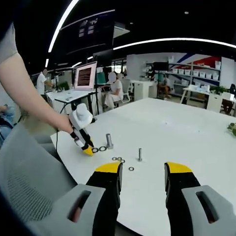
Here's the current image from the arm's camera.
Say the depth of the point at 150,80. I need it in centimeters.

The point at 150,80 sits about 448.5 centimeters away.

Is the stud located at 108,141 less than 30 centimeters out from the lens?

no

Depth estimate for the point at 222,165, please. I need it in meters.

Somewhere near 0.221 meters.

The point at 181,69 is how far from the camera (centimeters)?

416.5 centimeters from the camera.

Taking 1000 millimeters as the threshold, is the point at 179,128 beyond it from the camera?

no

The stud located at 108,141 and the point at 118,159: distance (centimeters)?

It comes to 9.1 centimeters.

